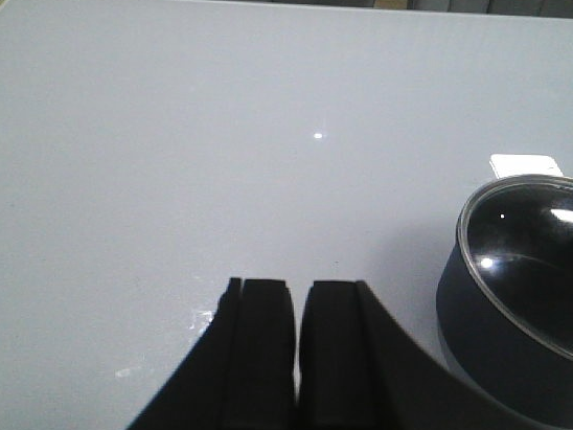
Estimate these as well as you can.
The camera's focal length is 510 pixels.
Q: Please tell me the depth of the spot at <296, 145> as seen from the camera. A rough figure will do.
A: 55 cm
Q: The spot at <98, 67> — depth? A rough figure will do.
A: 64 cm
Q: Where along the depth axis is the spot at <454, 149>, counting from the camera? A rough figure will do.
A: 56 cm
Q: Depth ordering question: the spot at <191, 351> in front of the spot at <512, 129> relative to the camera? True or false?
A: true
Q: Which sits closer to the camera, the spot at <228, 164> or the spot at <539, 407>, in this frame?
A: the spot at <539, 407>
